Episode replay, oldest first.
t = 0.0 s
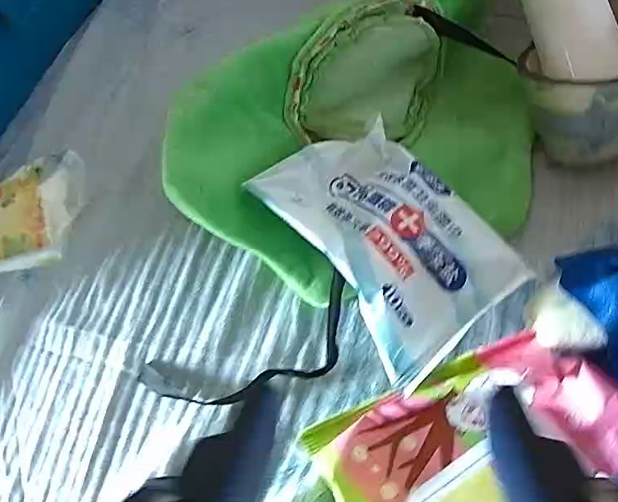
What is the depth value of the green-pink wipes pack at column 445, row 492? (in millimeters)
Its depth is about 144 mm.

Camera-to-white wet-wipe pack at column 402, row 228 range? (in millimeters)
About 181 mm from the camera.

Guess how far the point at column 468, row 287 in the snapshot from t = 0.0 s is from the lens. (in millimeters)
174 mm, roughly.

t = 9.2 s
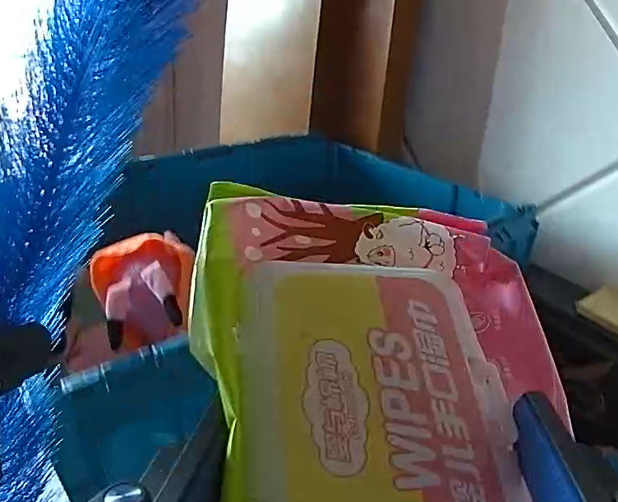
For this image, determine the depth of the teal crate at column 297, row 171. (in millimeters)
786 mm.

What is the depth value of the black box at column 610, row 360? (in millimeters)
Somewhere near 514 mm.

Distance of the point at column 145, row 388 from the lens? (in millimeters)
267 mm or so.

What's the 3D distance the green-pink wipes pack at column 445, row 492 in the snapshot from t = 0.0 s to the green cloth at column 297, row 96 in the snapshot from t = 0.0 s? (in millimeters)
Close to 179 mm.

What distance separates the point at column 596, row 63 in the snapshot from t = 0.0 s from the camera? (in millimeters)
Roughly 186 mm.

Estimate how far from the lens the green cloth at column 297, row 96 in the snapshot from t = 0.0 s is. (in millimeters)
229 mm or so.

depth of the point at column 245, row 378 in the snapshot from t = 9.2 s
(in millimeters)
Maybe 110 mm.

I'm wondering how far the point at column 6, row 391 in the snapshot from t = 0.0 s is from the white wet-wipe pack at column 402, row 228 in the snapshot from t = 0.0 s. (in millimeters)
About 239 mm.

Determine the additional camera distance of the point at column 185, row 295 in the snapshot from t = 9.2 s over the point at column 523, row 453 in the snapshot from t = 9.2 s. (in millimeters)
336 mm more distance.

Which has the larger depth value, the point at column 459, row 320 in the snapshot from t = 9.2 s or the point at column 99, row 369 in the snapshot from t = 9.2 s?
Probably the point at column 99, row 369 in the snapshot from t = 9.2 s.

